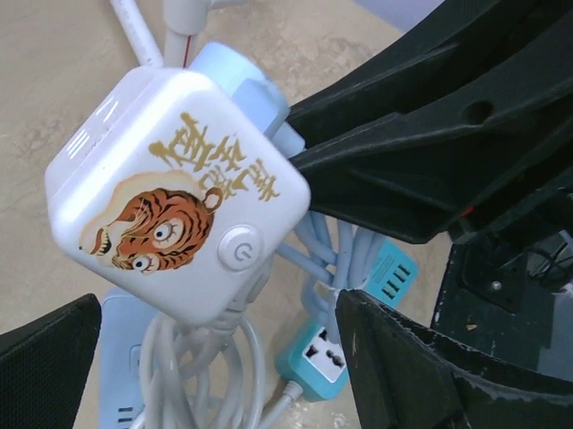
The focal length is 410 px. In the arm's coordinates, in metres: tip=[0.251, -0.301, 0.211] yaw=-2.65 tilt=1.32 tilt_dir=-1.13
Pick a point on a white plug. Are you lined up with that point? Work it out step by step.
White plug: at (177, 194)
Spot straight below the gripper: (224, 297)
Gap right in the image ≈ -0.022 m
Gap up in the image ≈ 0.005 m
Image right, in the arm's axes = (cos(yaw), sin(yaw)) = (cos(-2.65), sin(-2.65)) = (-0.882, -0.472)
Image up, in the arm's axes = (-sin(yaw), cos(yaw)) = (0.472, -0.882)
Move = gap right × image right + gap up × image up = -0.022 × (-0.882, -0.472) + 0.005 × (0.472, -0.882) = (0.022, 0.006) m
New position = tip + move = (0.251, -0.301) + (0.022, 0.006) = (0.273, -0.295) m
Distance to move = √(0.022² + 0.006²) = 0.023 m
Lined up (within 0.02 m)? 0.023 ≥ 0.02, so no
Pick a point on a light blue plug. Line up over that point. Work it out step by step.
Light blue plug: at (312, 362)
Spot straight below the gripper: (224, 297)
Gap right in the image ≈ 0.098 m
Gap up in the image ≈ 0.008 m (measured parallel to the ground, though from here the point appears below the landing spot)
Image right, in the arm's axes = (cos(yaw), sin(yaw)) = (cos(-2.65), sin(-2.65)) = (-0.882, -0.472)
Image up, in the arm's axes = (-sin(yaw), cos(yaw)) = (0.472, -0.882)
Move = gap right × image right + gap up × image up = 0.098 × (-0.882, -0.472) + 0.008 × (0.472, -0.882) = (-0.083, -0.053) m
New position = tip + move = (0.251, -0.301) + (-0.083, -0.053) = (0.168, -0.354) m
Distance to move = √((-0.083)² + (-0.053)²) = 0.098 m
Already lined up (within 0.02 m)? 0.098 ≥ 0.02, so no
